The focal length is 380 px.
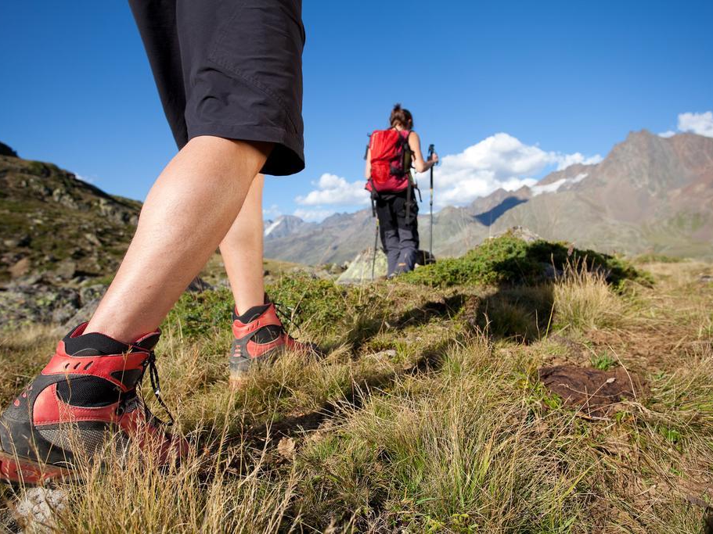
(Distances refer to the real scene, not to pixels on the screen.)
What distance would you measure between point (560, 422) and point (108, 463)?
180 cm

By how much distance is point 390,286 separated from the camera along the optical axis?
15.3ft

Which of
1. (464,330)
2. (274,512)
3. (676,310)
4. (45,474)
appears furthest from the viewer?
(676,310)

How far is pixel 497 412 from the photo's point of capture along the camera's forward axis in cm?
171

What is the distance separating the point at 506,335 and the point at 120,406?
8.92ft

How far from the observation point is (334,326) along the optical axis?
339 cm

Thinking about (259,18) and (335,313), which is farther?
(335,313)

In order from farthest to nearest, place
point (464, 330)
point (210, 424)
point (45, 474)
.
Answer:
1. point (464, 330)
2. point (210, 424)
3. point (45, 474)

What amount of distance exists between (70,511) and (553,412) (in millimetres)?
1892

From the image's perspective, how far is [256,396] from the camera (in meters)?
2.07

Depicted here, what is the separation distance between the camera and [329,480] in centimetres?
139

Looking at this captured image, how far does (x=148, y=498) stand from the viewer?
1050mm

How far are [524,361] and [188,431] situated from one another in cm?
196

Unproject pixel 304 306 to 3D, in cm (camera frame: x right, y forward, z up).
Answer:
(-51, 376, -38)

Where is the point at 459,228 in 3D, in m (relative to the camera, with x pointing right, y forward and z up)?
(2.03, 7.45, 0.75)

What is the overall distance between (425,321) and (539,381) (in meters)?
1.42

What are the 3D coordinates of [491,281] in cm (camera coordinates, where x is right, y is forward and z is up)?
(207, 579, -23)

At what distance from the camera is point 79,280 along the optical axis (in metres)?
33.2

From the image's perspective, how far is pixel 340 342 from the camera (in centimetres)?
298

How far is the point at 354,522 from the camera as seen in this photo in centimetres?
125

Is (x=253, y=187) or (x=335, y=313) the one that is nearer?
(x=253, y=187)

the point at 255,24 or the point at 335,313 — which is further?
the point at 335,313

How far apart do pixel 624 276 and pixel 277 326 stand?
260 inches
